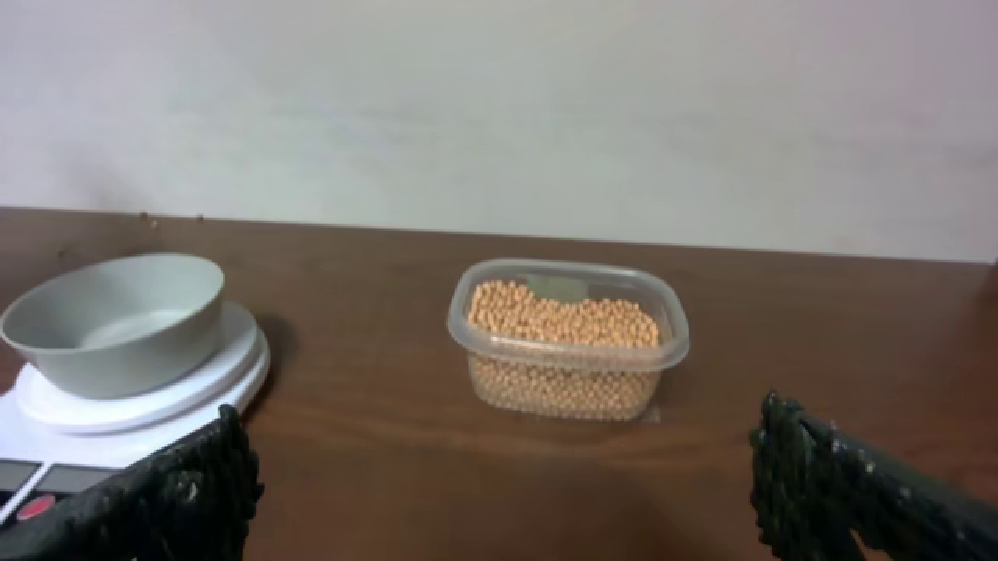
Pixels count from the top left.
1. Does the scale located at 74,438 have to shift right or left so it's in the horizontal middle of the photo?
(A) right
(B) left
(A)
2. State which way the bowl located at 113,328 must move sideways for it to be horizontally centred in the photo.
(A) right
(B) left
(A)
